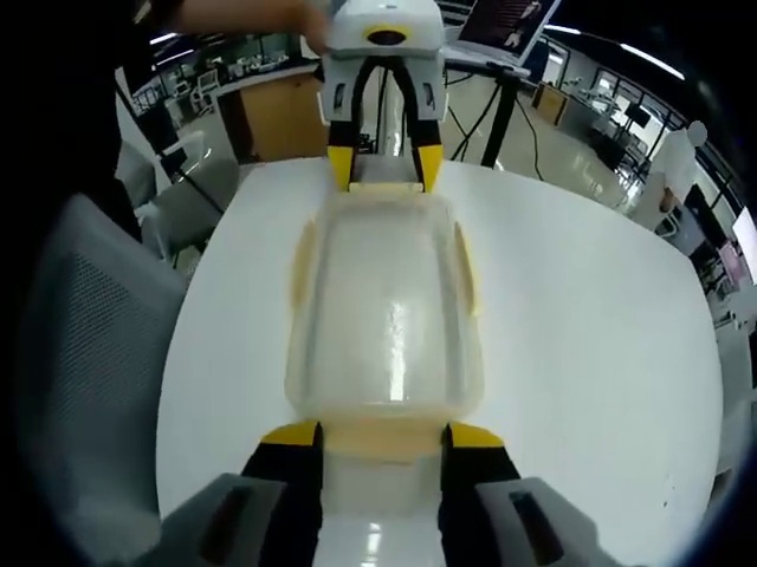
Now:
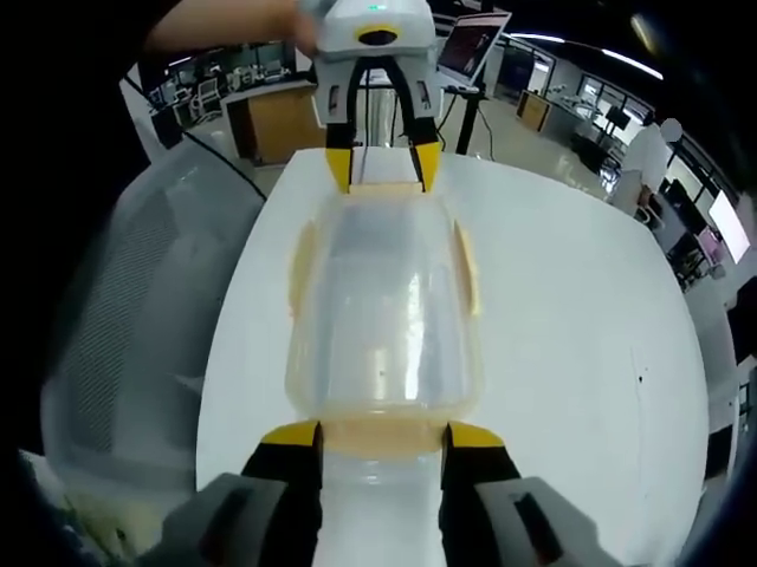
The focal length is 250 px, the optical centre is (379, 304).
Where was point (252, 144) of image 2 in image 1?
[248, 138]
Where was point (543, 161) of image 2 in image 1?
[559, 157]
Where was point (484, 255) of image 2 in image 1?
[546, 409]
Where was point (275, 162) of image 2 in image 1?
[272, 157]
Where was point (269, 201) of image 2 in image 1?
[195, 278]
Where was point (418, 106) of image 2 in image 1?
moved
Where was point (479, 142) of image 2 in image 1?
hidden
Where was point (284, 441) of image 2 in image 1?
on the gripper
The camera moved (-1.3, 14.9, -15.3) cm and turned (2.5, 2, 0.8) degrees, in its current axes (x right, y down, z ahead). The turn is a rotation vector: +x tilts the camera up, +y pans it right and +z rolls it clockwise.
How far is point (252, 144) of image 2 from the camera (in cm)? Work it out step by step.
Match in image 1: (248, 138)
Lens distortion: too large to triangulate
Depth ~ 152.8 cm
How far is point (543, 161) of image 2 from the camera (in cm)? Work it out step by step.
Match in image 1: (559, 157)
Lens distortion: too large to triangulate
Depth ~ 224.5 cm
